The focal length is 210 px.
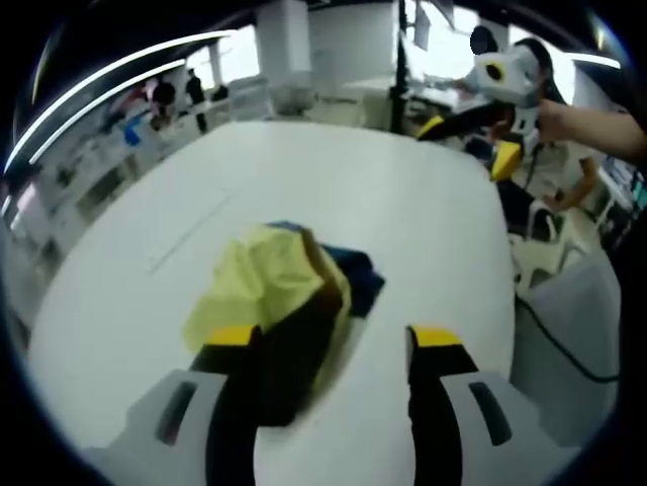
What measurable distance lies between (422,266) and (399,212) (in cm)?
12.0

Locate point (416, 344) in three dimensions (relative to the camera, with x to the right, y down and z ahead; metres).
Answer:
(0.041, 0.051, 0.088)

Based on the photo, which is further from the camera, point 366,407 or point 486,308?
point 486,308

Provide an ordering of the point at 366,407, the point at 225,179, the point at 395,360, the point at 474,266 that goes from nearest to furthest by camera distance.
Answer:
the point at 366,407 < the point at 395,360 < the point at 474,266 < the point at 225,179

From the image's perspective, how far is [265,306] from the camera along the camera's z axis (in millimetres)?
179

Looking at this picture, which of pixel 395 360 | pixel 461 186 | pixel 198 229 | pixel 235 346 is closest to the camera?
pixel 235 346

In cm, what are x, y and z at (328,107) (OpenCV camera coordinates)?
(-6.6, -253.2, 367.7)

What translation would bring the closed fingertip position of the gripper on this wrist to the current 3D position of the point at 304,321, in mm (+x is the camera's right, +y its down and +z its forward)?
(-19, 19, 44)

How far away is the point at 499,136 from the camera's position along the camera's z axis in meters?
0.20

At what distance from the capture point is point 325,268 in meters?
0.24

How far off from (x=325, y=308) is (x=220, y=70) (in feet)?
19.52

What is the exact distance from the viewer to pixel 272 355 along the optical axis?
149mm

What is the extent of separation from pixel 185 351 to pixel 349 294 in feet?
0.75

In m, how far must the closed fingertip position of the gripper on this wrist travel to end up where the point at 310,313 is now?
0.05

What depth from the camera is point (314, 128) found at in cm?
71.0

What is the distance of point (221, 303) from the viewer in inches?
6.70

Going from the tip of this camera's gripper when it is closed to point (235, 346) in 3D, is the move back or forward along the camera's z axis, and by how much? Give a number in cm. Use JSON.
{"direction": "back", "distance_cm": 5.4}

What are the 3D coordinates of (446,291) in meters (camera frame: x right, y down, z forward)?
(0.155, 0.072, 0.255)

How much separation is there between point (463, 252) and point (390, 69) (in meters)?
4.64

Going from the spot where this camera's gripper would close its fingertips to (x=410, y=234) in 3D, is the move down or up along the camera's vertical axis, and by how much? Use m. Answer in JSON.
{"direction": "up", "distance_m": 0.055}

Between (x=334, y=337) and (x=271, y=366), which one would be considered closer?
(x=271, y=366)

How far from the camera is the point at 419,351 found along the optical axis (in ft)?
0.27

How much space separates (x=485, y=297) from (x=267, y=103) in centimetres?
256.7

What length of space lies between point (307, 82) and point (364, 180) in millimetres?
3364

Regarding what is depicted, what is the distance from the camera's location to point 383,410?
162 mm

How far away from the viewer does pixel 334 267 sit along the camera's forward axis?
24.5 cm

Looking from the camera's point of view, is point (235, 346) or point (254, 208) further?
point (254, 208)
